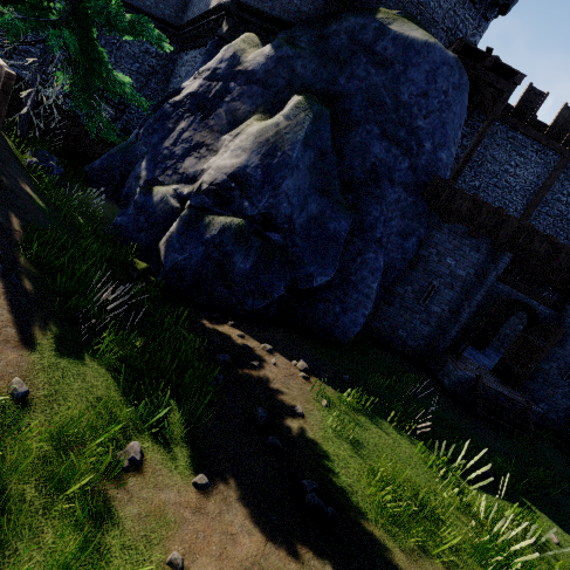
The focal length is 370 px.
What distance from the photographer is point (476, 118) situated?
18.4 metres

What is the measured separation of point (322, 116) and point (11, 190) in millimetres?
7860

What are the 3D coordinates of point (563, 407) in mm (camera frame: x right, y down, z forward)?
(10255, 4537, 14434)

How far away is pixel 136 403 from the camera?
17.2 feet

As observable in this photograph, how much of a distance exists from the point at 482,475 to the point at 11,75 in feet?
38.5

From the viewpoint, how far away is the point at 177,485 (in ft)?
14.5

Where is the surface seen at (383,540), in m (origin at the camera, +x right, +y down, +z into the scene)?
(1.30, 3.41, 5.10)

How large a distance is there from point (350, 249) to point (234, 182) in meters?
4.03

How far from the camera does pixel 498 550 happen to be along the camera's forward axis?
5.72m

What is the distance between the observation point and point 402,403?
9.62 meters

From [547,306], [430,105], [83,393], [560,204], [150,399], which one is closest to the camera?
[83,393]

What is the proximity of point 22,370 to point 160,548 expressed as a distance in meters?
2.62

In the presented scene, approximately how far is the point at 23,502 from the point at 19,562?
653mm

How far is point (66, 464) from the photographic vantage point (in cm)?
365

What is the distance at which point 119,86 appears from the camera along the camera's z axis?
33.6ft

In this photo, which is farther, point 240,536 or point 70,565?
point 240,536

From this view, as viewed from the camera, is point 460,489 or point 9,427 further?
point 460,489

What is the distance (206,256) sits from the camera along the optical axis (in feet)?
30.9

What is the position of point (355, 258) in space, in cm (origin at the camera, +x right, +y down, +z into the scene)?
(210, -82, 1146)

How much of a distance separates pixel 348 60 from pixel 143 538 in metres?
13.5

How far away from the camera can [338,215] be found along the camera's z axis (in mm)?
10906

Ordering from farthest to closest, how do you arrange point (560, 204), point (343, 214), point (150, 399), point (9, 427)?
point (560, 204), point (343, 214), point (150, 399), point (9, 427)

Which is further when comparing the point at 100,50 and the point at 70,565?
the point at 100,50
